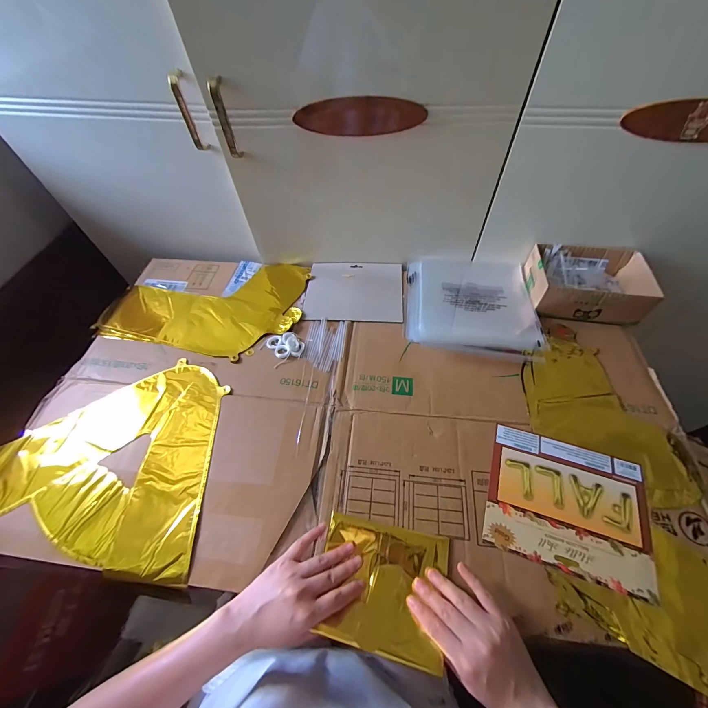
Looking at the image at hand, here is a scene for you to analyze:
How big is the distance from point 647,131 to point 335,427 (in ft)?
2.004

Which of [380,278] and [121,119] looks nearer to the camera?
[380,278]

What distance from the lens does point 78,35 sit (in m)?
0.953

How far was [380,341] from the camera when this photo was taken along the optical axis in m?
0.576

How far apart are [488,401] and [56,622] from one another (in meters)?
1.146

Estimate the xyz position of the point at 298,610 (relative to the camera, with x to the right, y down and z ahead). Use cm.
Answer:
(-5.9, 27.0, 33.2)

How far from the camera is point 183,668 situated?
0.309 m

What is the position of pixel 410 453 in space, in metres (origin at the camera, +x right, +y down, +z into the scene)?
(0.083, 0.145, 0.460)

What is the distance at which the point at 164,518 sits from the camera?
42.8 centimetres

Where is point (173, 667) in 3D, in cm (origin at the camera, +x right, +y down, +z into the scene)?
(-17.5, 30.6, 30.7)

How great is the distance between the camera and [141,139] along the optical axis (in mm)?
1053

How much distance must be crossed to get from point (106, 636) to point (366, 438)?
1017mm

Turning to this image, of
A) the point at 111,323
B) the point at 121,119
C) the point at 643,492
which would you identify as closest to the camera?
the point at 643,492

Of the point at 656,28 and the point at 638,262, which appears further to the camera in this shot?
the point at 638,262

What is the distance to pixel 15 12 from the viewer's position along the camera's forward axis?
2.723ft

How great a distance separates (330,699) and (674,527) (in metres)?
0.464

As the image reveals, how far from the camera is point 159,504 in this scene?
439 mm

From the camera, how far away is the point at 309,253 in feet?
2.296

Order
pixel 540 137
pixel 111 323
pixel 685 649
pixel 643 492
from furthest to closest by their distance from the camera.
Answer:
pixel 111 323 > pixel 540 137 > pixel 643 492 > pixel 685 649

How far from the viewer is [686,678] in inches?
12.85

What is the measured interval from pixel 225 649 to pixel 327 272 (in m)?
0.598

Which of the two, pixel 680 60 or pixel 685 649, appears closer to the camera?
pixel 685 649

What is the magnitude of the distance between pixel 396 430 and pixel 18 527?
559 millimetres
